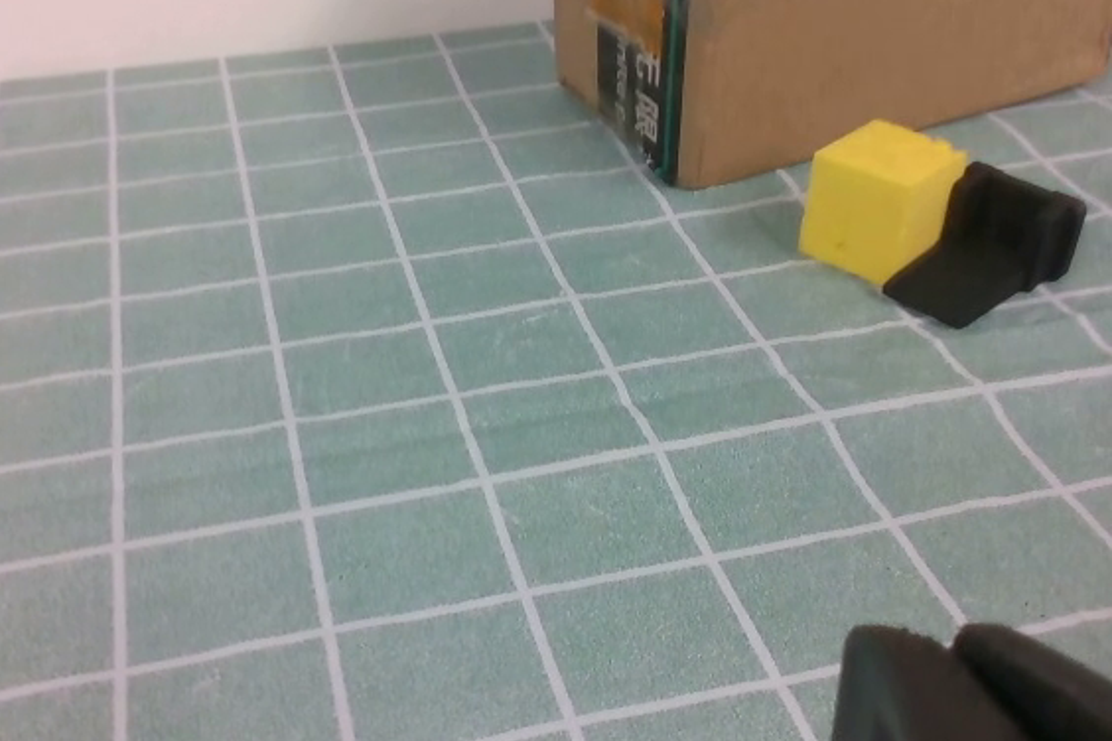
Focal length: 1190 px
[INFO] the yellow block width (real): 0.04 m.
[INFO] the worktop distance from viewpoint: 0.34 m.
